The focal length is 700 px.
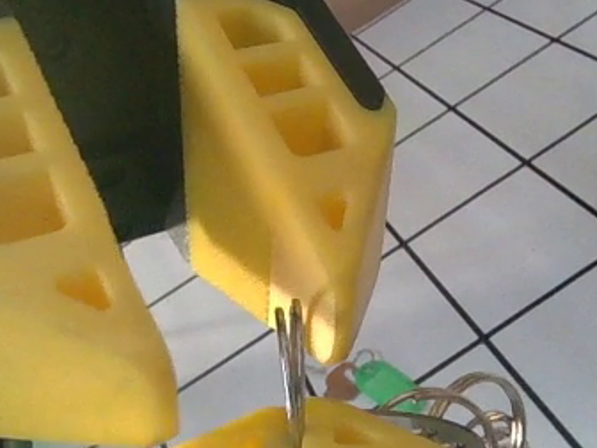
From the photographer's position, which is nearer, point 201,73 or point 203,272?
point 201,73

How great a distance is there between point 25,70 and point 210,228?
0.147 ft

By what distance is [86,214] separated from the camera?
0.280ft

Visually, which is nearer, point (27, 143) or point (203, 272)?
point (27, 143)

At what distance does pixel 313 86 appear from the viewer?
0.11m

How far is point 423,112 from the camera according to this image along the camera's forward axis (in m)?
0.57

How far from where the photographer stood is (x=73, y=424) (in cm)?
8.5

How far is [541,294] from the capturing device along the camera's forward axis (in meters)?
0.40

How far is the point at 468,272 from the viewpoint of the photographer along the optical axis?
437 millimetres

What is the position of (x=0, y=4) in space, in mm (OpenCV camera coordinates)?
(-47, -34, 107)

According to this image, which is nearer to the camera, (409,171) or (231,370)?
(231,370)

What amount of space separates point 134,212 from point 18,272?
0.256 ft

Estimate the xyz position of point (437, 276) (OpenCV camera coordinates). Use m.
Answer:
(0.087, 0.032, 0.445)

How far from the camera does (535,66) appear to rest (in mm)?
545

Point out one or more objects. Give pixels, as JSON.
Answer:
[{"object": "keyring", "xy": [286, 367]}]

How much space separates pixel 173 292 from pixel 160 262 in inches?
1.82

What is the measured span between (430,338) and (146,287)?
260 millimetres

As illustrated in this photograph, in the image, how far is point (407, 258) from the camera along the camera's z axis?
0.47 metres
